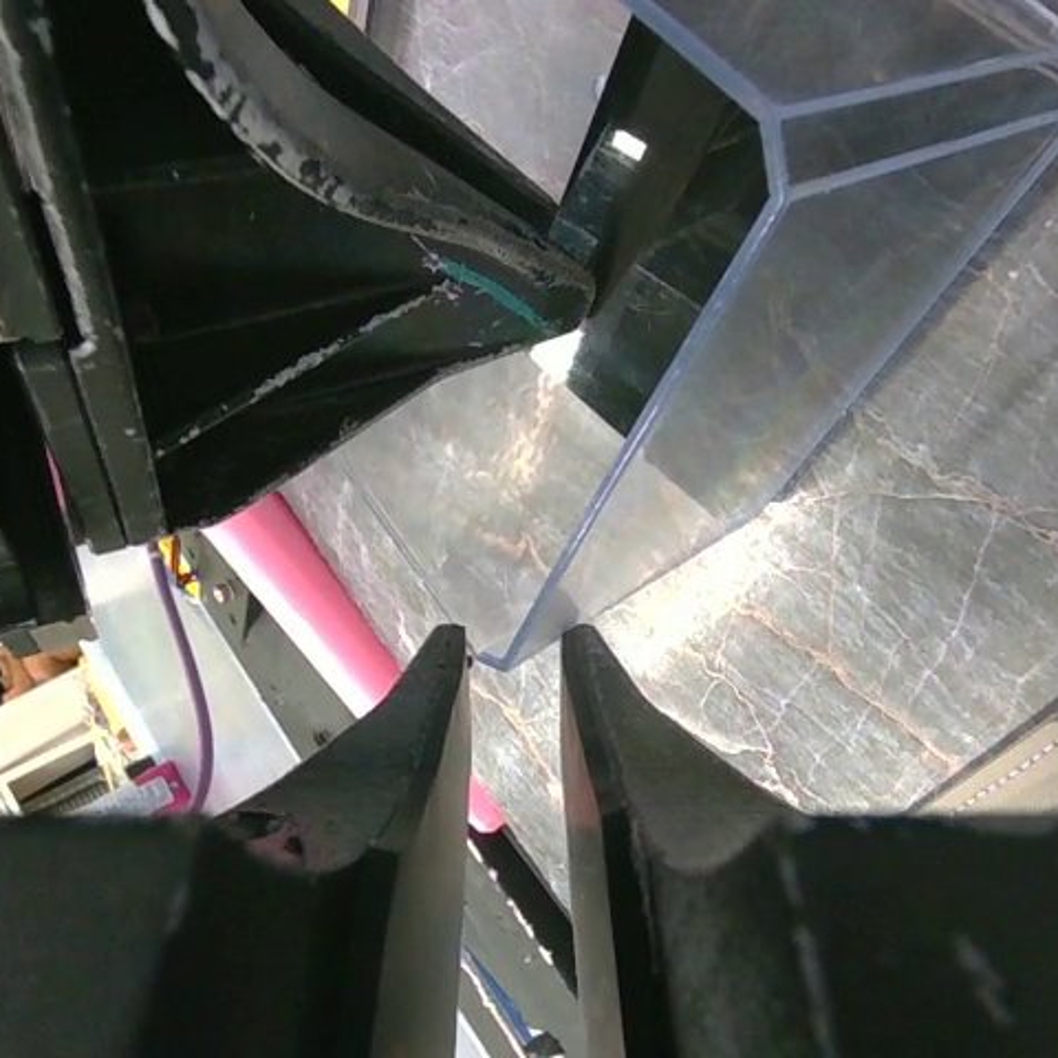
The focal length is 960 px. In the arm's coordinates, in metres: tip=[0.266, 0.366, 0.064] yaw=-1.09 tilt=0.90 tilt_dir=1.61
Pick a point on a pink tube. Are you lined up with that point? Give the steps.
Pink tube: at (261, 538)
Going straight down, the gripper lands at: (741, 523)
Error right in the image ≈ -0.203 m
Error up in the image ≈ -0.094 m
Image right, in the arm's axes = (cos(yaw), sin(yaw)) = (cos(-1.09), sin(-1.09)) = (0.462, -0.887)
Image up, in the arm's axes = (-sin(yaw), cos(yaw)) = (0.887, 0.462)
Move = error right × image right + error up × image up = -0.203 × (0.462, -0.887) + (-0.094) × (0.887, 0.462) = (-0.177, 0.137) m
Goal = tip + move = (0.266, 0.366) + (-0.177, 0.137) = (0.089, 0.503) m
Distance to move = √((-0.177)² + 0.137²) = 0.224 m
Lined up (within 0.02 m)? 0.224 ≥ 0.02, so no
